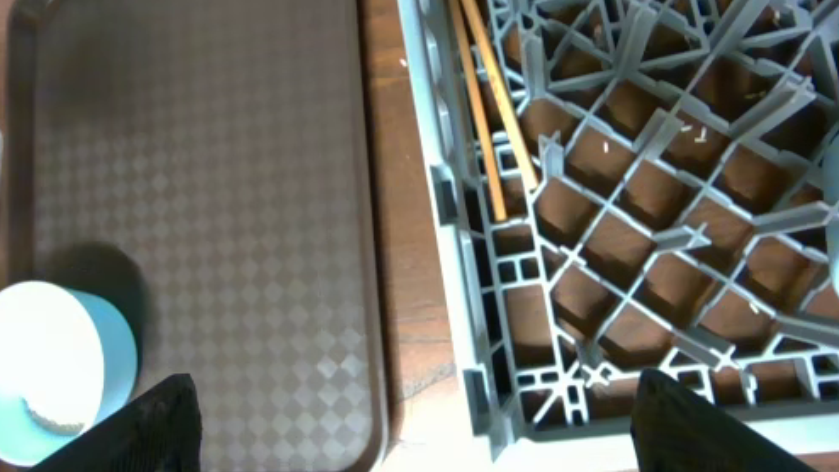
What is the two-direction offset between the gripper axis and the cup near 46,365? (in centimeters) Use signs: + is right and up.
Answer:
-27.7, -19.5
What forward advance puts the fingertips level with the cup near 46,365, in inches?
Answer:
9.7
